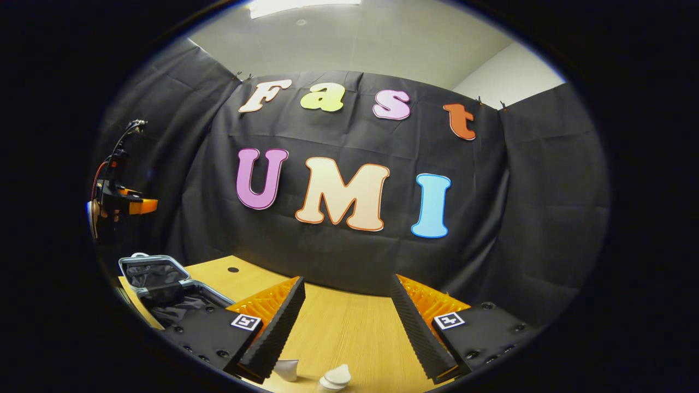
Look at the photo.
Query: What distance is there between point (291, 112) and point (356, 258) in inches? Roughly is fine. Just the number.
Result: 35
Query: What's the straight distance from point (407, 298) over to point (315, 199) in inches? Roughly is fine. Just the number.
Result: 26
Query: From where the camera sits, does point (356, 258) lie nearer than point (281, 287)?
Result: No
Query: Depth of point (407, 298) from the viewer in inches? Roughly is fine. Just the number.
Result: 4
